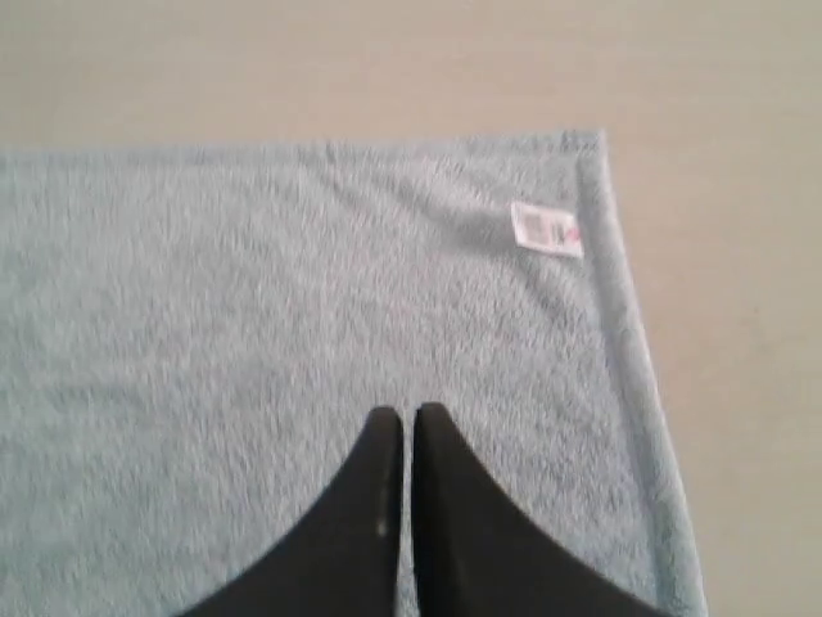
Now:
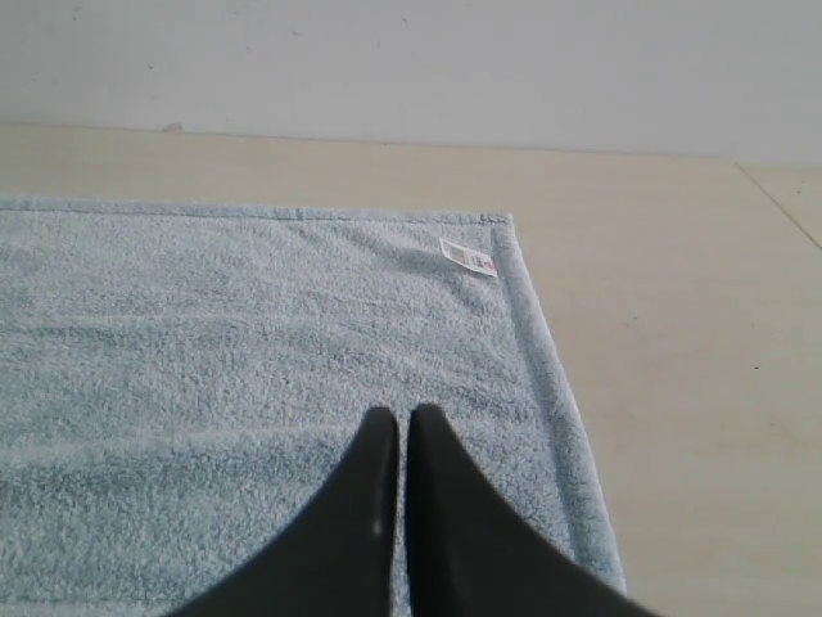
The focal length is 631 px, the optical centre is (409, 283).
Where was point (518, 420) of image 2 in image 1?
[612, 507]
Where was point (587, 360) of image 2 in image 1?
[695, 398]
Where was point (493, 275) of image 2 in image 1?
[578, 255]
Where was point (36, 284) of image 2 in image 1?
[40, 309]
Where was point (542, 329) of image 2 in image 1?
[641, 351]
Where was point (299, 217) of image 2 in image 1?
[331, 160]
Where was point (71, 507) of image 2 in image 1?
out of view
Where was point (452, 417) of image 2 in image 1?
[534, 503]
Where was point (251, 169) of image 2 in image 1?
[260, 60]
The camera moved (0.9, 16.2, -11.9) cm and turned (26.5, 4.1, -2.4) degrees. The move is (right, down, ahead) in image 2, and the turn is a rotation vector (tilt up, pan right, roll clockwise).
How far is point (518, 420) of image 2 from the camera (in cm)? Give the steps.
Same point in image 1: (612, 507)
Lens distortion: small
Corrected for the turn = (612, 507) rotated by (-26.5, -4.1, 2.4) degrees = (605, 937)
Shift in y = 937 - 420 = 517 px
Pixels from centre = 937 - 283 = 654 px
Depth = (focal length * move down - pixels from centre * move ahead) / shift = (631 * 16.2 - 654 * (-11.9)) / 517 = (10222.2 - (-7782.6)) / 517 = 18004.8 / 517 = 34.8 cm
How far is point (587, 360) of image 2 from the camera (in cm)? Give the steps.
Same point in image 1: (695, 398)
Lens distortion: small
Corrected for the turn = (695, 398) rotated by (-26.5, -4.1, 2.4) degrees = (687, 760)
Shift in y = 760 - 360 = 400 px
Pixels from centre = 760 - 283 = 477 px
Depth = (focal length * move down - pixels from centre * move ahead) / shift = (631 * 16.2 - 477 * (-11.9)) / 400 = (10222.2 - (-5676.3)) / 400 = 15898.5 / 400 = 39.7 cm
